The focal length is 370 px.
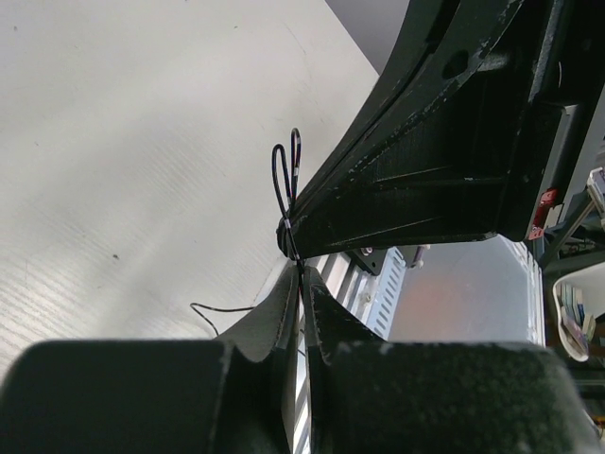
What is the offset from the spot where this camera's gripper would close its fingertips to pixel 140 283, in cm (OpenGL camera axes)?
(-11.3, -1.8, -10.8)

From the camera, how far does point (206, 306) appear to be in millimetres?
286

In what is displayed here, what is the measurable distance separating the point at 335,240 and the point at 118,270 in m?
0.181

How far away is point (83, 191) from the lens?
0.818 feet

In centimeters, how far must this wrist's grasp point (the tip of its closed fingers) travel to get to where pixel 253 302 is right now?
17.8

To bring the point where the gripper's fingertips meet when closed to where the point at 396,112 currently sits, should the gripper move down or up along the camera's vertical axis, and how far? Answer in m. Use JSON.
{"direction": "up", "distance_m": 0.059}

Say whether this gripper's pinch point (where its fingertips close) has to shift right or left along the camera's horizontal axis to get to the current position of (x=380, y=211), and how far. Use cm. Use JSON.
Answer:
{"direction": "right", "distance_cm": 2.9}

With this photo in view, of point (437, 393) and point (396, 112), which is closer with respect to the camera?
point (437, 393)

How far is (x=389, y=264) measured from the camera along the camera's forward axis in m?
0.471

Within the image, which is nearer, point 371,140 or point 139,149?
point 371,140

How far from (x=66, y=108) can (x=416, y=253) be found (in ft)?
1.414

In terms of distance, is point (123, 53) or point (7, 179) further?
point (123, 53)

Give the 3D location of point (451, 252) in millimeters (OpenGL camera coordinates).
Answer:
(237, -31, -597)

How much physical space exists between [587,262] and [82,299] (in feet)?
9.913

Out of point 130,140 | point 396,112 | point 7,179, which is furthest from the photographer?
point 130,140

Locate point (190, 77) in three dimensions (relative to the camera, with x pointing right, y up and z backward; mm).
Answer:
(-105, 144, -340)

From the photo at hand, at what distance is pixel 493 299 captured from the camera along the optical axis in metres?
0.662

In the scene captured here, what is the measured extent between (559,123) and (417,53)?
5.2 centimetres

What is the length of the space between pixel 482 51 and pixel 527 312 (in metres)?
0.796

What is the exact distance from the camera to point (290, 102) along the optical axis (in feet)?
1.412

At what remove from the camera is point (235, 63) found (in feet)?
1.269

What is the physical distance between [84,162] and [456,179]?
9.55 inches

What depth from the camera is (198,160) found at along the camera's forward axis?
32.0 cm

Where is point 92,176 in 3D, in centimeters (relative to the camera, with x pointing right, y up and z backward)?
(-14.8, 3.9, -25.6)

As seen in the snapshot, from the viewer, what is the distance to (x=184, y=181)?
1.001ft

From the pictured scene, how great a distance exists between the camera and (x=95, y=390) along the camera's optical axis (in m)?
0.031

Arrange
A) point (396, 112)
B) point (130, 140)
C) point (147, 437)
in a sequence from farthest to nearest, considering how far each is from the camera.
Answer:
point (130, 140)
point (396, 112)
point (147, 437)
